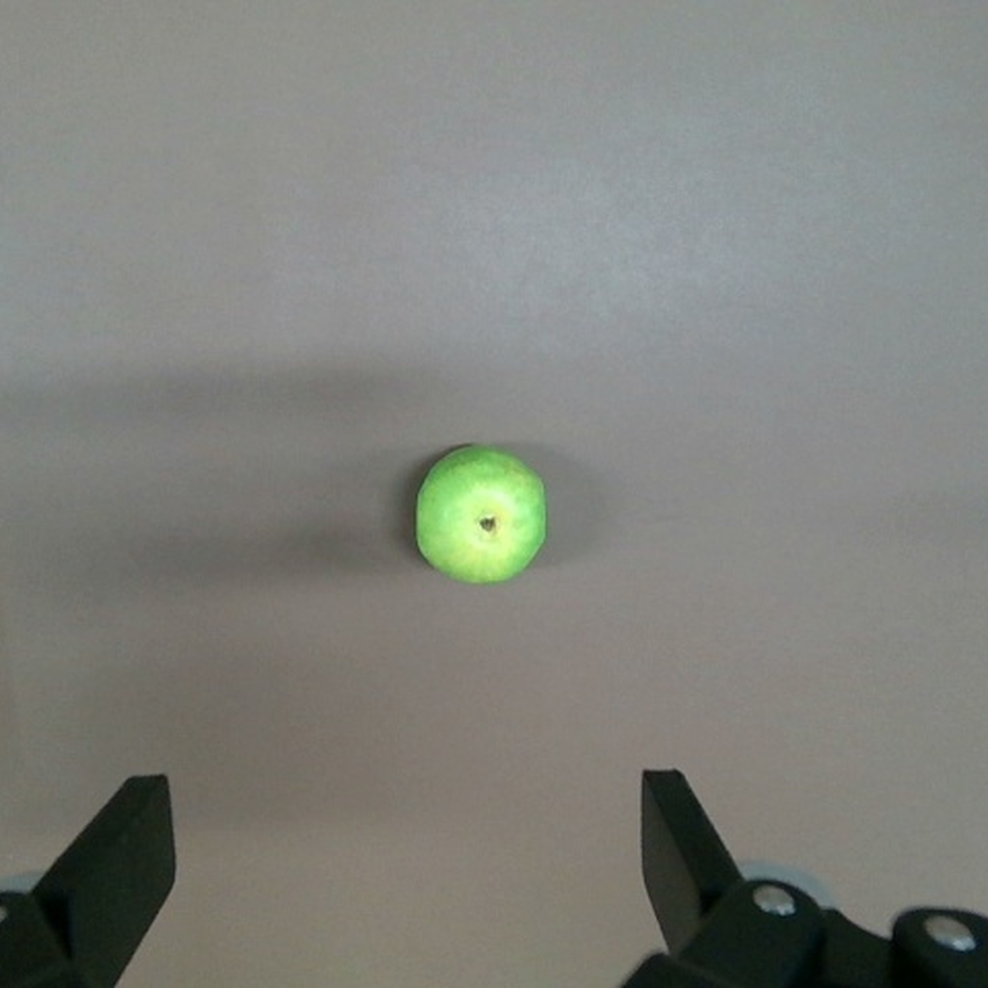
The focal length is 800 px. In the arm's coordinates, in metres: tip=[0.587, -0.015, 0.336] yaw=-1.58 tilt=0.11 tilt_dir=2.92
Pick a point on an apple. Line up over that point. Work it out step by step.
Apple: at (480, 525)
Where the gripper would land: (445, 494)
Error right in the picture ≈ 0.019 m
Error up in the picture ≈ -0.017 m
Picture right, in the arm's axes = (cos(yaw), sin(yaw)) = (cos(-1.58), sin(-1.58)) = (-0.009, -1.000)
Picture up, in the arm's axes = (-sin(yaw), cos(yaw)) = (1.000, -0.009)
Move = error right × picture right + error up × picture up = 0.019 × (-0.009, -1.000) + (-0.017) × (1.000, -0.009) = (-0.017, -0.019) m
Target = tip + move = (0.587, -0.015) + (-0.017, -0.019) = (0.570, -0.034) m
Length of the move = √((-0.017)² + (-0.019)²) = 0.025 m
Lined up to begin with (within 0.02 m)? 0.025 ≥ 0.02, so no
